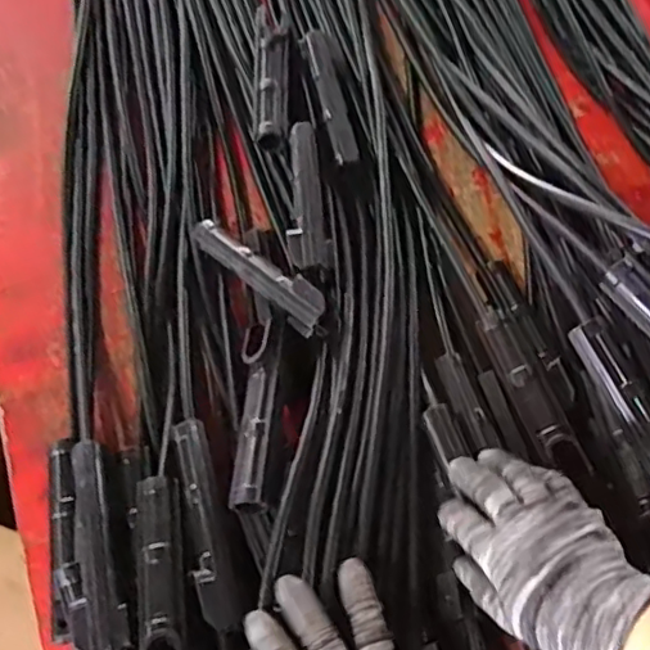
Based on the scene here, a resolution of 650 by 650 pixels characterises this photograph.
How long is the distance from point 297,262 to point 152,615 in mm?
279

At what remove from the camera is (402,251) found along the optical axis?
23.94 inches

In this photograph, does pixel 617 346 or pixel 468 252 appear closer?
pixel 617 346

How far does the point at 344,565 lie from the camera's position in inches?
17.97

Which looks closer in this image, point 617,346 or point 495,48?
point 617,346

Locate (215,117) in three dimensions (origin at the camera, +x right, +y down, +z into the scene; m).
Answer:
(-0.100, -0.190, 0.694)

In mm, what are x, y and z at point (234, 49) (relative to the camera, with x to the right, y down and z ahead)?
(-85, -261, 722)

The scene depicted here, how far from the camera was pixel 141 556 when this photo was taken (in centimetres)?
49.4

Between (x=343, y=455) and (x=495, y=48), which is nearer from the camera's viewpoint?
(x=343, y=455)

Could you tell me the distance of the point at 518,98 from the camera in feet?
2.102

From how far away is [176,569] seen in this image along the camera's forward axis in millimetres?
485

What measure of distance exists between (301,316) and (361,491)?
14.3cm

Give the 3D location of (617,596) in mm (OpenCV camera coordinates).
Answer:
(153, 143, 358)

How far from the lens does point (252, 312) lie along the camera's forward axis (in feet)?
1.998

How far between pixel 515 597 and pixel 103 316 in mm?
420

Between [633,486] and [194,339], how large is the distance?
358 millimetres

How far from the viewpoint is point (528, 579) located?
38.2 cm

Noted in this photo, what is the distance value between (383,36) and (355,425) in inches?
16.11

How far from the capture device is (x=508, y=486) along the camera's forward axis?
42.5cm

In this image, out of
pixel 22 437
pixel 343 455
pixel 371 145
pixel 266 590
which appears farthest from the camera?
pixel 371 145

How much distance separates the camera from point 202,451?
532mm

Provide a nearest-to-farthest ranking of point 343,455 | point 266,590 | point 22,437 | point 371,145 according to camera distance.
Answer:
point 266,590
point 343,455
point 22,437
point 371,145

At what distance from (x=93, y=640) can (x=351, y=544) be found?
0.176m
